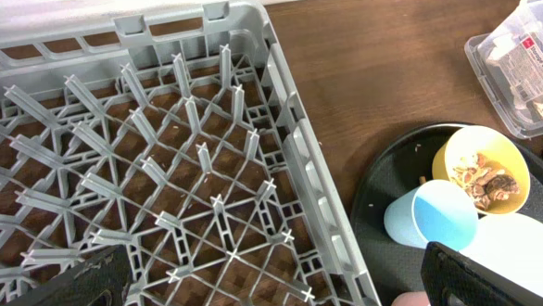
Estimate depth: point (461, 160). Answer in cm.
41.2 cm
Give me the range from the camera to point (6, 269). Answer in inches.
11.6 in
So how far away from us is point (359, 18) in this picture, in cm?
49.8 cm
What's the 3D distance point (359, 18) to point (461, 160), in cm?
27.9 cm
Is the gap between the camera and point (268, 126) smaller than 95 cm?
yes
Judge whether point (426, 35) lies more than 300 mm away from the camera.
yes
